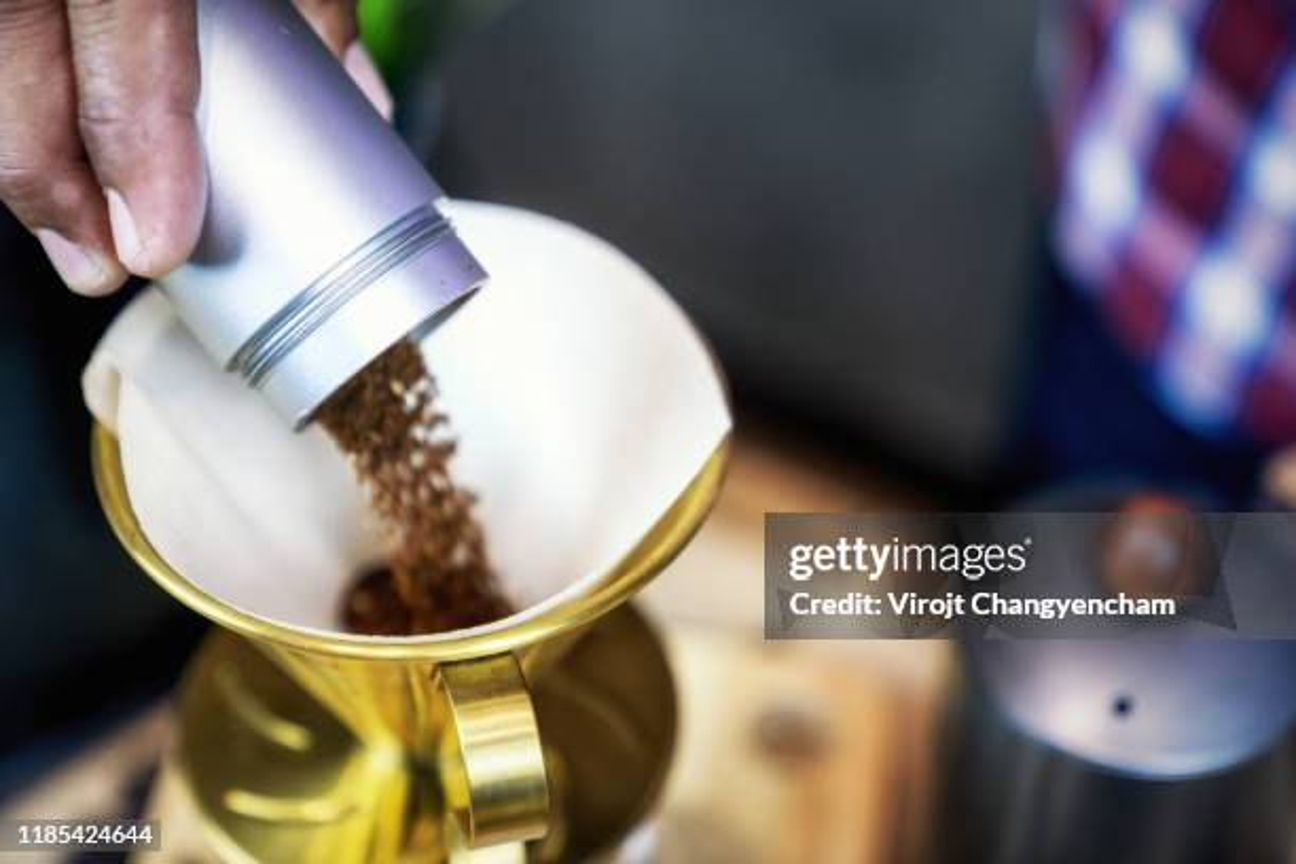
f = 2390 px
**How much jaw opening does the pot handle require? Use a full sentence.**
A grasp on the pot handle requires a jaw opening of about 1.7 centimetres.

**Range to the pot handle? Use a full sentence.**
The pot handle is at a depth of 39.4 centimetres.

